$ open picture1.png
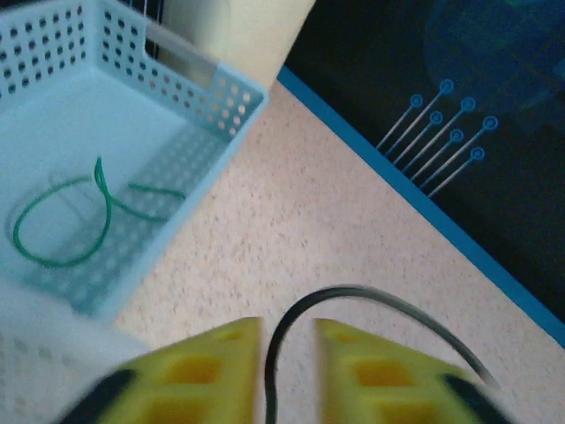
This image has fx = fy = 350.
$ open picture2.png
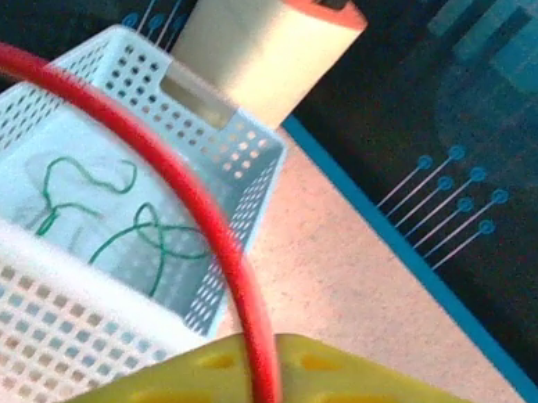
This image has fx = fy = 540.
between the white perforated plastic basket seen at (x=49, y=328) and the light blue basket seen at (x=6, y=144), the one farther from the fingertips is the light blue basket.
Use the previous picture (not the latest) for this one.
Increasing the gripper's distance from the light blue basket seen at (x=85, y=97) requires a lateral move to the right.
